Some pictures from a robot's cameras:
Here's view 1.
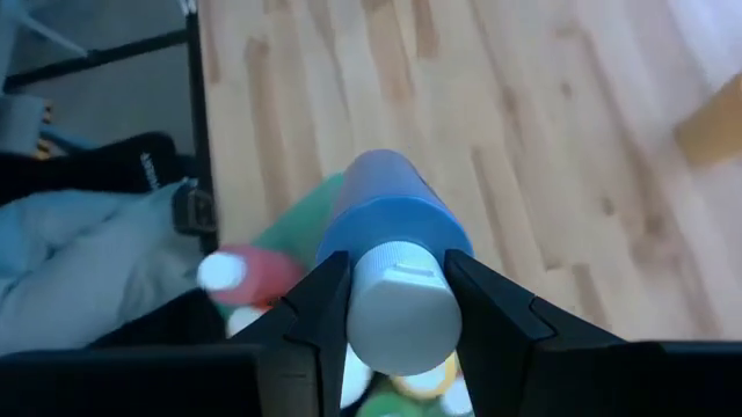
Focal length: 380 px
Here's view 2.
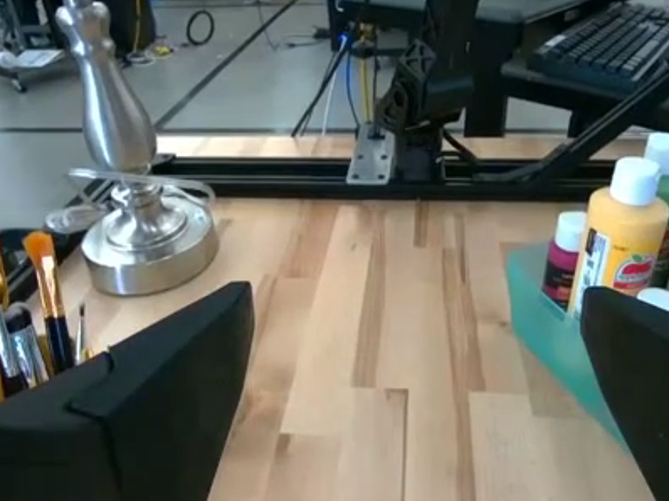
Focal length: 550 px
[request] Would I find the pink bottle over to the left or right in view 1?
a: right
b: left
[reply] b
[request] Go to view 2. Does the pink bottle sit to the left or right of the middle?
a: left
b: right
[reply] b
